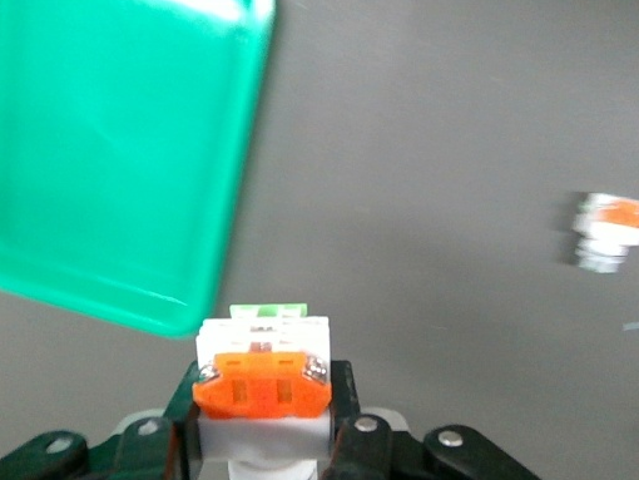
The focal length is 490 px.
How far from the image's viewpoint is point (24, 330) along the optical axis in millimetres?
491

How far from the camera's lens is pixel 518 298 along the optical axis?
44.3 centimetres

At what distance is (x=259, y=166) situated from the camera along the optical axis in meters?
0.424

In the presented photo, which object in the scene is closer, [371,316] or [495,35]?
[495,35]

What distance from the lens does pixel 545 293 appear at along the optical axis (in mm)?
439

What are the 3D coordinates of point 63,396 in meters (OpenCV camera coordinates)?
(-0.274, 0.167, 0.510)

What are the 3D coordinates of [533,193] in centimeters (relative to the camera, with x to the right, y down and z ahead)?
(18.1, -3.9, 41.5)

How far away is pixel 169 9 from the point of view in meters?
0.392

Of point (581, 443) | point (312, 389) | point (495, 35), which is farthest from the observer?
point (581, 443)

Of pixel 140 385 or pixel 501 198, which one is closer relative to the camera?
pixel 501 198

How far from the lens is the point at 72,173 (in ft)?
1.436

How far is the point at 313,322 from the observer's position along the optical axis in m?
0.144

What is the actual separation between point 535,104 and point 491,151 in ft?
0.161

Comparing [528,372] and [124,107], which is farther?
[528,372]

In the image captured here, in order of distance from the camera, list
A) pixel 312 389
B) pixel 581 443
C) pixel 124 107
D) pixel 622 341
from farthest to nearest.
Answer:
pixel 581 443 → pixel 622 341 → pixel 124 107 → pixel 312 389

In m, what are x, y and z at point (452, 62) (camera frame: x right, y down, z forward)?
(0.107, -0.143, 0.390)

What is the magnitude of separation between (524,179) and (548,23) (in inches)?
4.86

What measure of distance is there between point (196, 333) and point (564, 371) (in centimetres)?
35.0

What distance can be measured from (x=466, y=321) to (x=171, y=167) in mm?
303

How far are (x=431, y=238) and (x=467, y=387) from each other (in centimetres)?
15.3

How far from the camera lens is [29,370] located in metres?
0.503

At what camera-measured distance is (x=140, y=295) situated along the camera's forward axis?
46.2 cm

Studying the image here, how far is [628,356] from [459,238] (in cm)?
19.1
